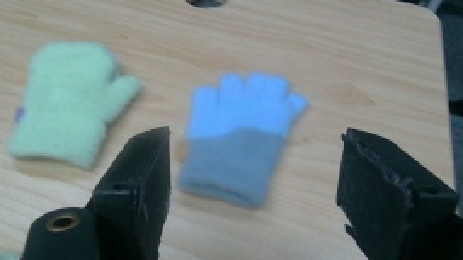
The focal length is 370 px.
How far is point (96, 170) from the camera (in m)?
0.252
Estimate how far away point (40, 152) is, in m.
0.241
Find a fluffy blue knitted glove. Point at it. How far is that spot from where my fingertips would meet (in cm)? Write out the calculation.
Where the fingertips would meet: pixel (248, 162), depth: about 11.2 cm
Fluffy blue knitted glove: pixel (245, 113), depth: about 28.0 cm
Forward = object depth - fingertip depth = 28.0 - 11.2 = 16.8 cm
Right of the fingertips: about 1.1 cm
Down from the fingertips: about -2.7 cm
Total distance = sqrt(forward^2 + right^2 + down^2) = sqrt(16.8^2 + 1.1^2 + (-2.7)^2) = 17.1 cm
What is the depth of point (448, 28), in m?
1.514
